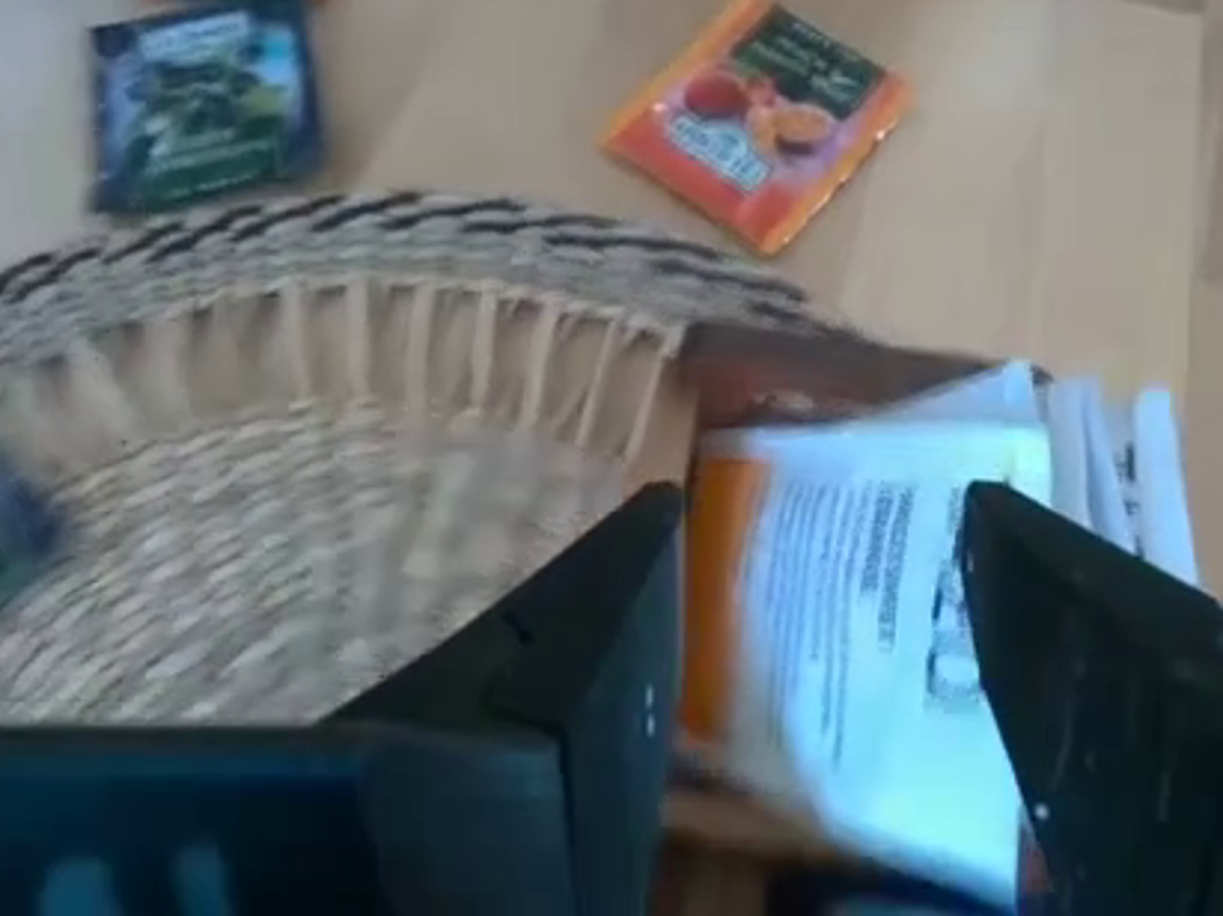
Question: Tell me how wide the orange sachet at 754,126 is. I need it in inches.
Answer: Approximately 2.5 inches

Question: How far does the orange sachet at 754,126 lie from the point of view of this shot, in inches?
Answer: Approximately 11.1 inches

